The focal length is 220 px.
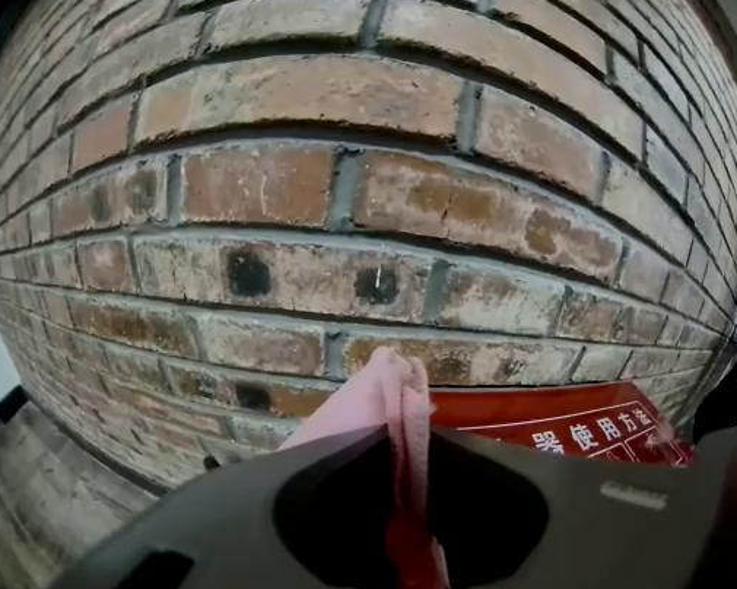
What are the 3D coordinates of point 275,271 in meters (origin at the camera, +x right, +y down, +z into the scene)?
(-0.063, -0.016, 0.145)

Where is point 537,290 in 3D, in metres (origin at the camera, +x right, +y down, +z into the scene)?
(0.131, -0.006, 0.144)

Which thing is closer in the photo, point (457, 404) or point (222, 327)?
point (457, 404)

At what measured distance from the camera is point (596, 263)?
133 millimetres

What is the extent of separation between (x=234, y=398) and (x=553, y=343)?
312 mm

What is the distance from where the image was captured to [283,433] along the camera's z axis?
0.667 ft

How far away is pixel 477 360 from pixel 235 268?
200mm

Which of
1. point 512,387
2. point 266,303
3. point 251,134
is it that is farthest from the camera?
point 512,387

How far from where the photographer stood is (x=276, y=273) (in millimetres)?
146

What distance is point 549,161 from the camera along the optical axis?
11.2 cm

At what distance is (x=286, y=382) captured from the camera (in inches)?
6.96

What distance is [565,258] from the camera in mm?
134

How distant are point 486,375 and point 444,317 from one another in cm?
7.7

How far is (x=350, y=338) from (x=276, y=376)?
3.03 inches

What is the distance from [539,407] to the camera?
0.131m

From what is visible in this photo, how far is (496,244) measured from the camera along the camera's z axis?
0.441 ft

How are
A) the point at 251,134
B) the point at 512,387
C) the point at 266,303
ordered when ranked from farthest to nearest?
the point at 512,387, the point at 266,303, the point at 251,134

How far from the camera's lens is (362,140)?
118 millimetres

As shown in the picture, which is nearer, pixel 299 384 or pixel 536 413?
pixel 536 413

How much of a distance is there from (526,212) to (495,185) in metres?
0.029

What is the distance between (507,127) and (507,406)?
197 millimetres

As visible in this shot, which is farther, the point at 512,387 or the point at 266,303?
the point at 512,387

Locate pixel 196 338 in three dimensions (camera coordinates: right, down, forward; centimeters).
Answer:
(-14.9, 3.4, 16.5)
